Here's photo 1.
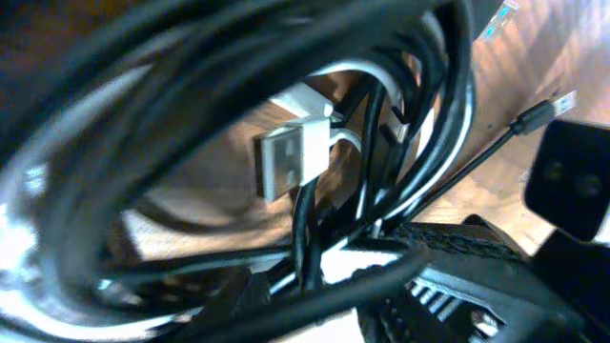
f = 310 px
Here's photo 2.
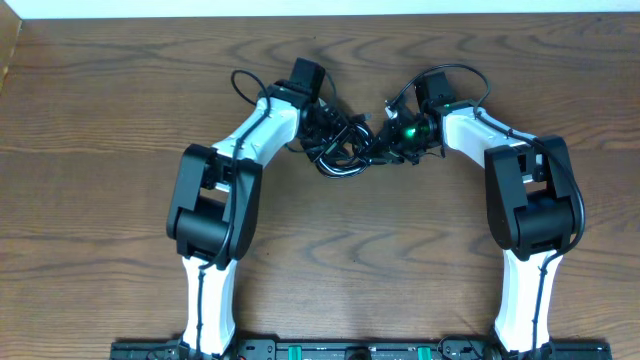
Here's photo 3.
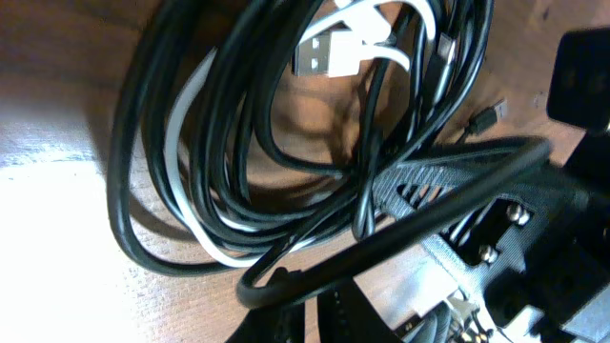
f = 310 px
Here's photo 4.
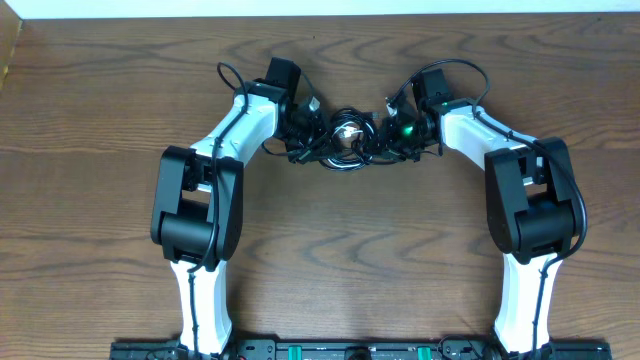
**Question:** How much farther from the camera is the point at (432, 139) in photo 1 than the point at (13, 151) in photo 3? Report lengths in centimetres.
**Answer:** 2.7 centimeters

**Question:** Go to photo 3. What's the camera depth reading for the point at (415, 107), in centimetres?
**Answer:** 12.4 centimeters

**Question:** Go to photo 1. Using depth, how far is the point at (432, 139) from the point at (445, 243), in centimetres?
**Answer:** 4.9 centimeters

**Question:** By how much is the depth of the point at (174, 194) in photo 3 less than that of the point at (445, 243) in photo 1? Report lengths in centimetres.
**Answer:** 3.2 centimeters

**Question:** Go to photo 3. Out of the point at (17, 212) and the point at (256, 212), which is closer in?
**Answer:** The point at (17, 212)

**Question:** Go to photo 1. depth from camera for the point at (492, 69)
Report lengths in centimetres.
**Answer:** 13.1 centimeters

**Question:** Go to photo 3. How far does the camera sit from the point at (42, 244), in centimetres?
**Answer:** 8.3 centimeters

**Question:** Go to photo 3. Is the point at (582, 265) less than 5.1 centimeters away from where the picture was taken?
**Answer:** No

